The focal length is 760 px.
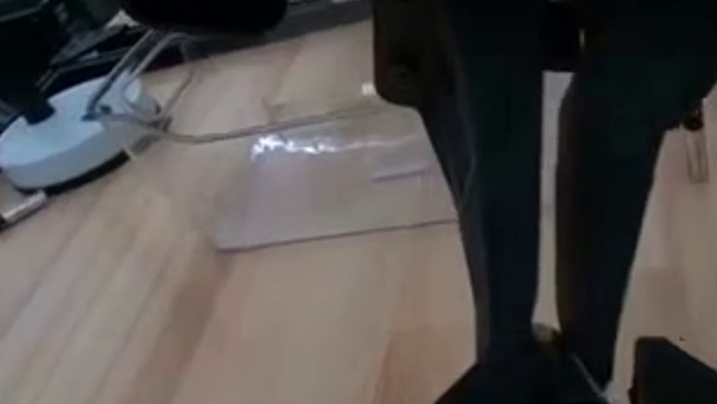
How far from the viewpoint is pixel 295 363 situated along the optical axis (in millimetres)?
377

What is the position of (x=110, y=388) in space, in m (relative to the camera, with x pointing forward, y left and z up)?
(0.415, 0.125, -0.097)

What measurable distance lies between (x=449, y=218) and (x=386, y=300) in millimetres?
63

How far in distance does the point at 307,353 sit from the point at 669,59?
0.929 feet

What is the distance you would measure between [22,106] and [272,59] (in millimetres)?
200

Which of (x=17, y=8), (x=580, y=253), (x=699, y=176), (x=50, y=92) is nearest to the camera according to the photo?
(x=580, y=253)

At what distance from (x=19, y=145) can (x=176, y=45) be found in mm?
189

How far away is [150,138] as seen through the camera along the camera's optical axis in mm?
640

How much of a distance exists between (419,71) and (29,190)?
0.542 meters

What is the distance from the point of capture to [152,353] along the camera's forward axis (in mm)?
424

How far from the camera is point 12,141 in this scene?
2.155ft

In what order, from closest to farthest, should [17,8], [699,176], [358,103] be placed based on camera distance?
[699,176], [358,103], [17,8]

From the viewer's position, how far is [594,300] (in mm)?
116

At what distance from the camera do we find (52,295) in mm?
509

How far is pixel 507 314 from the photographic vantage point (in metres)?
0.118

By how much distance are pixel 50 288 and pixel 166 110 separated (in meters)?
0.204

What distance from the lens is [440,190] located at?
44.4 cm

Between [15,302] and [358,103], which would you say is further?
[358,103]

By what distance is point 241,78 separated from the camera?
0.667m

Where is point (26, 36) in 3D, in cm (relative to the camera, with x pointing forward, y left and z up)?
(246.8, 95.7, 48.4)

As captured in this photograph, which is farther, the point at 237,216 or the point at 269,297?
the point at 237,216

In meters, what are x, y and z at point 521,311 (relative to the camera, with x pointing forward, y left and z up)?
(0.118, -0.026, -0.018)

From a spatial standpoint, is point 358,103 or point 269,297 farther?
point 358,103
